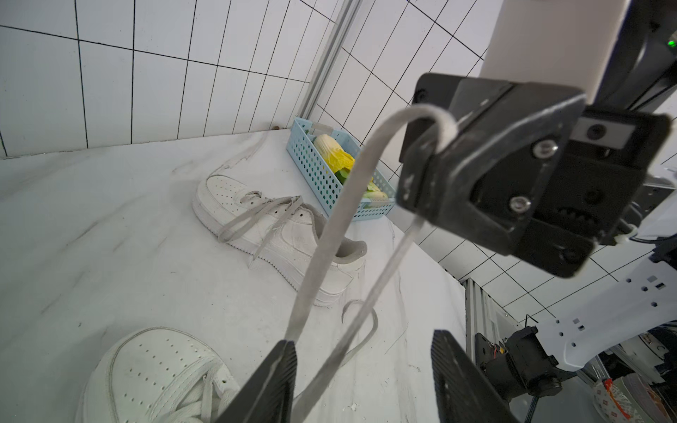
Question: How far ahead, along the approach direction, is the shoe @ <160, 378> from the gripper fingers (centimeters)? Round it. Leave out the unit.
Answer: 5

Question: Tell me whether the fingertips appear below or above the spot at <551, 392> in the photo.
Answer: above

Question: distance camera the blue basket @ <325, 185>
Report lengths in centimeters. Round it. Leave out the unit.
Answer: 52

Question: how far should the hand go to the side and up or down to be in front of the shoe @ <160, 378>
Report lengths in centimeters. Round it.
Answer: 16 left, 11 down

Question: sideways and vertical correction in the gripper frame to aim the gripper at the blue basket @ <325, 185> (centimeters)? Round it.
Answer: 5 left, 10 down

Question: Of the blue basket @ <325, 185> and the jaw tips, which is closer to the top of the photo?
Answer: the blue basket @ <325, 185>

